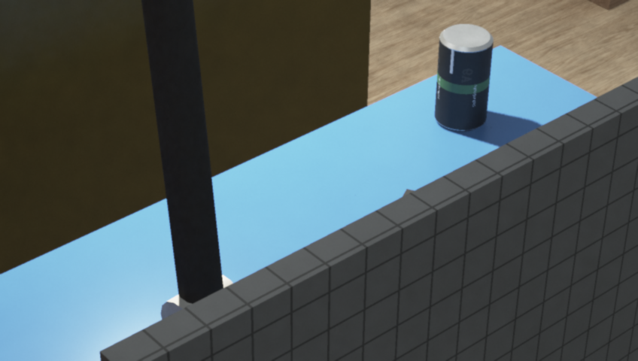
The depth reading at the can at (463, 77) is 1.82 m.
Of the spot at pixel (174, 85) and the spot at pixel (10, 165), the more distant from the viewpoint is the spot at pixel (10, 165).
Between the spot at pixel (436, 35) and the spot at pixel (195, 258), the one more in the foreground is the spot at pixel (195, 258).
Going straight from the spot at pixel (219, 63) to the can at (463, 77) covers 0.43 m.
